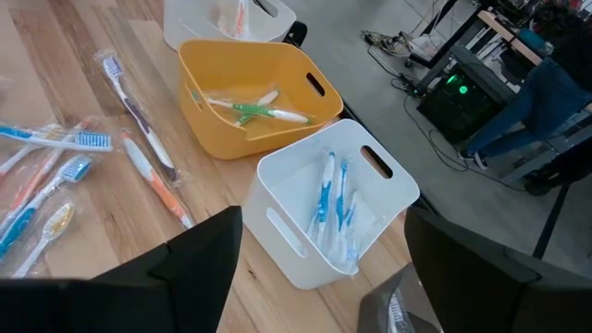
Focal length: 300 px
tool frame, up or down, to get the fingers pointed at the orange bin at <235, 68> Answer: up
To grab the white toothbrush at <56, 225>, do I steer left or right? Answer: left
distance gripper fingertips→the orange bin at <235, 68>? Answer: 37.0 centimeters
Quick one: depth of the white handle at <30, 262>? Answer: 22.7 centimeters
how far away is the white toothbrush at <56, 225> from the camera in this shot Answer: 24.5 centimeters
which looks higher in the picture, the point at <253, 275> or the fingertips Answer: the fingertips
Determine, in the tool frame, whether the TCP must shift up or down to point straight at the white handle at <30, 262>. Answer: down
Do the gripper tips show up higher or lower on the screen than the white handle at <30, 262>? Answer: higher
